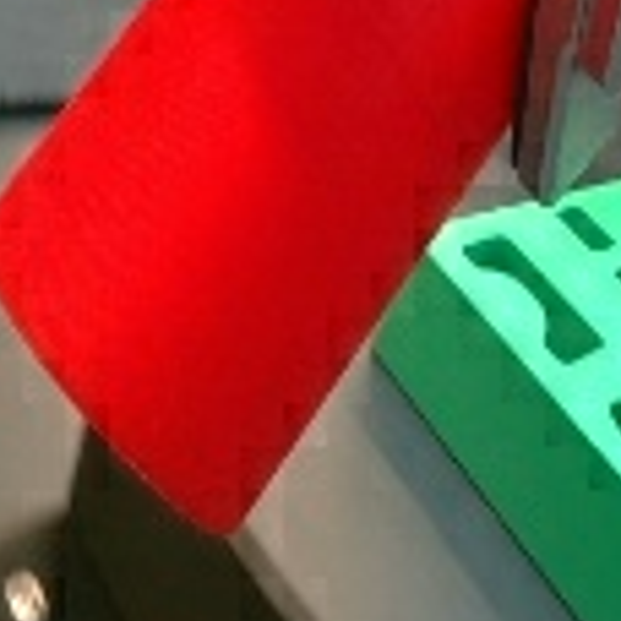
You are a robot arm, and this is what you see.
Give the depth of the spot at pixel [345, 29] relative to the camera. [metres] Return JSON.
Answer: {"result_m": 0.108}
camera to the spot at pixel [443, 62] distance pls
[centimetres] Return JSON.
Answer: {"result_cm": 11.2}
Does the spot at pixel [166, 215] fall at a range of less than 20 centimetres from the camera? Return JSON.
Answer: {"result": true}
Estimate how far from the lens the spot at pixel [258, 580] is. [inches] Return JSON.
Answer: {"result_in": 8.3}
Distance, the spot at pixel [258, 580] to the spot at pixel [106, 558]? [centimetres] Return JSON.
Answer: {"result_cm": 6.5}
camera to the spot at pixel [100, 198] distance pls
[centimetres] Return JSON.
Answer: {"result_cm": 11.1}
